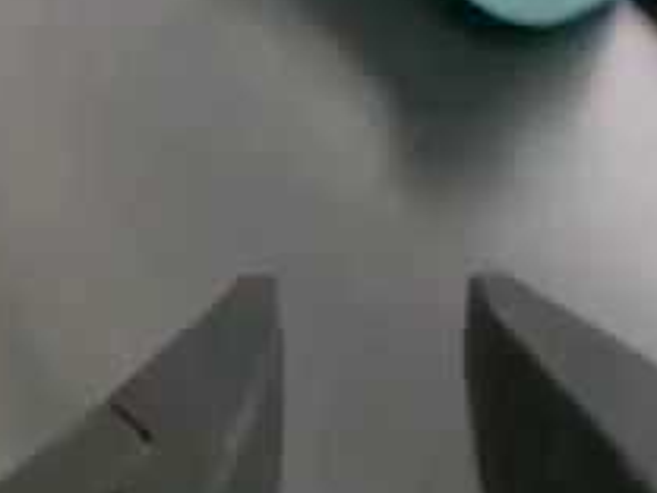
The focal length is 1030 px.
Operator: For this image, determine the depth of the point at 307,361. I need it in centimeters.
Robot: Around 28.1 centimeters.
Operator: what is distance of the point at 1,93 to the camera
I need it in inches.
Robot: The depth is 11.9 inches.
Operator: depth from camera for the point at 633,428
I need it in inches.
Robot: About 2.9 inches.
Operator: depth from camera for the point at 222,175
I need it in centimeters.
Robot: Around 31.3 centimeters.
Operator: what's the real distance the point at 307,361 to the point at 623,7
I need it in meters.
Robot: My estimate is 0.274 meters.
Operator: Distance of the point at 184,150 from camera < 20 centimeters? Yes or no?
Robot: No
